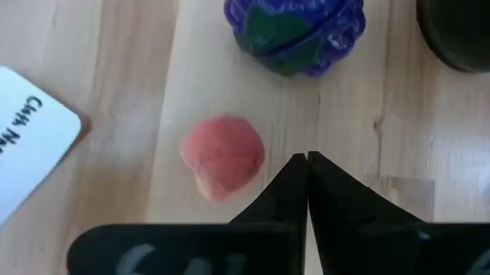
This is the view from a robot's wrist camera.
Q1. Is the pink berry at (x=223, y=155) to the left of the tool center point of the end effector?
A1. yes

Q2. In image coordinates, is the pink berry at (x=223, y=155) located right or left of the white tag at (x=15, y=155)?
A2. right

